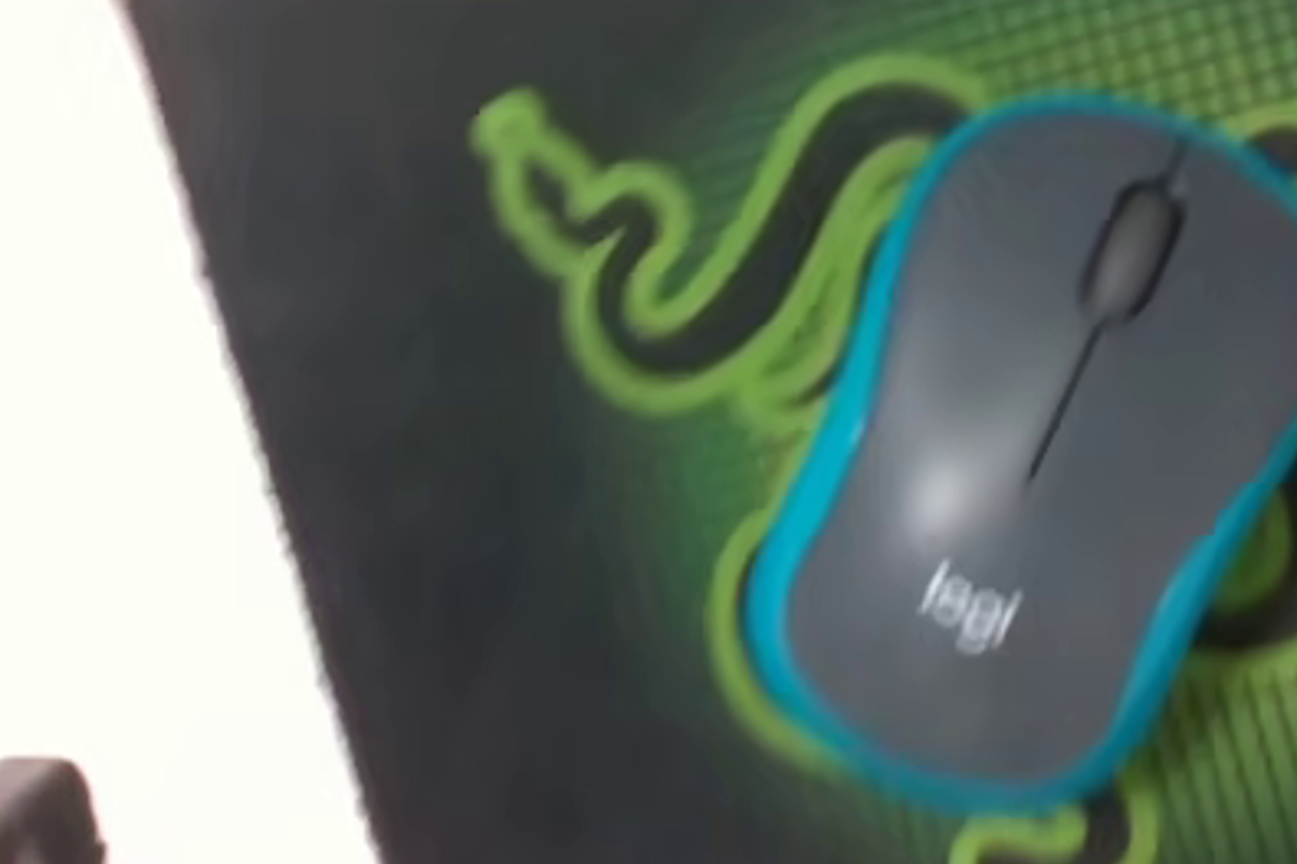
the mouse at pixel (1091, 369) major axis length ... 0.09 metres
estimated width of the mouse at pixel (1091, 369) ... 0.06 metres
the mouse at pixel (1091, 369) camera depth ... 0.24 metres
